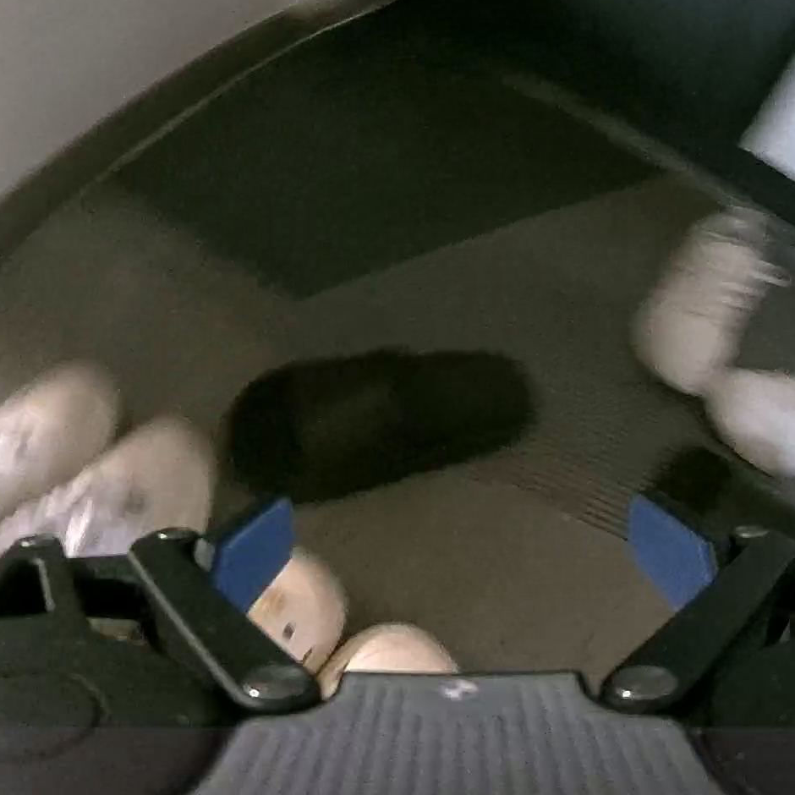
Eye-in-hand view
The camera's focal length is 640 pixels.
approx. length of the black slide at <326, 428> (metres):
0.293
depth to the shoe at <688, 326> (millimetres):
673
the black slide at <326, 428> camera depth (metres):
0.546
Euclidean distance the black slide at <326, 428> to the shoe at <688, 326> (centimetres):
40.2
